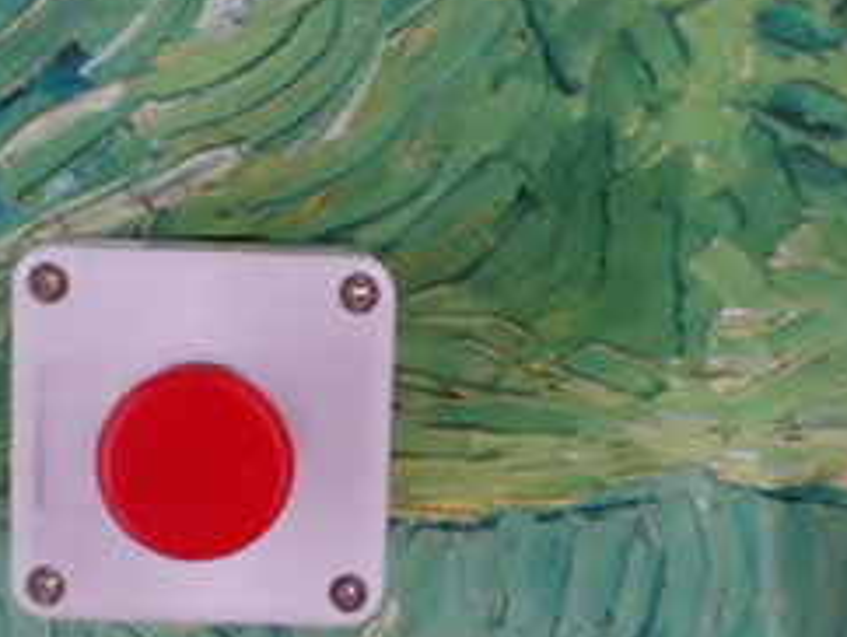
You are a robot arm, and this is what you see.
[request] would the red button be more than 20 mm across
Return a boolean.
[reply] true
